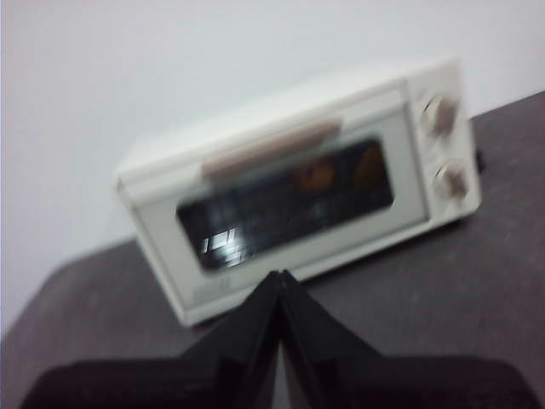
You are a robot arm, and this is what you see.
the blurred oven at pixel <282, 119> distance from fingertips (m):
0.262
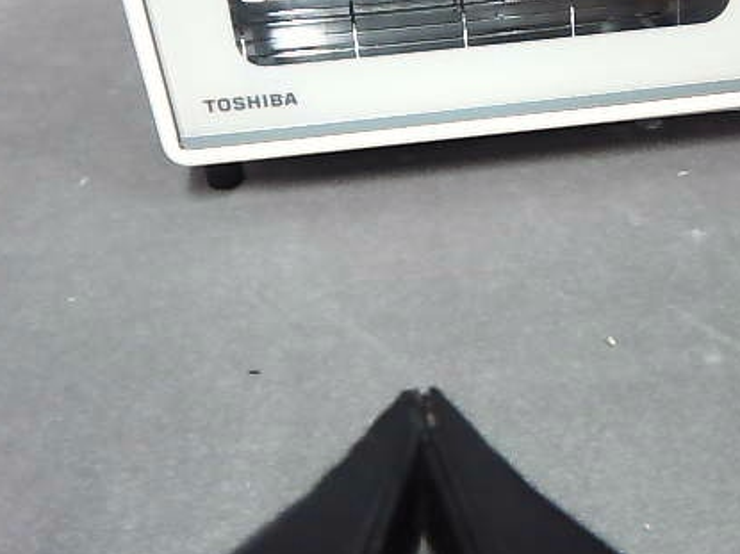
the oven at pixel <373, 111> distance from fingertips (m):
0.275
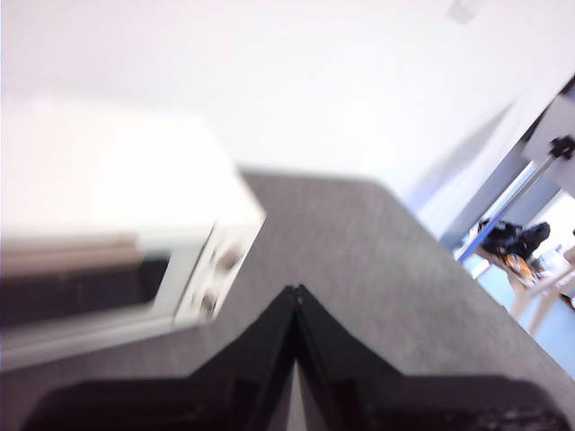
the oven at pixel <135, 243> distance from fingertips (m):
0.300
